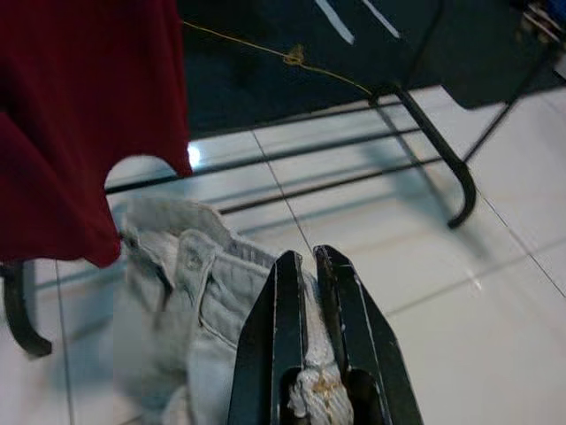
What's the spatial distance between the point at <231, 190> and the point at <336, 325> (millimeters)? roughly 838 mm
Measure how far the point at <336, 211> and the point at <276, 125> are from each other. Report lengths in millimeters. roughly 324 mm
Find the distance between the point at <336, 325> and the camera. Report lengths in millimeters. roughly 74 mm
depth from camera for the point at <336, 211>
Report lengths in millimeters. roughly 897 mm
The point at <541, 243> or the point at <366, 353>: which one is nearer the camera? the point at <366, 353>
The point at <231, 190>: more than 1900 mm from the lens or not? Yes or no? no
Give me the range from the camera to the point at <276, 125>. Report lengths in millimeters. roughly 1036 mm
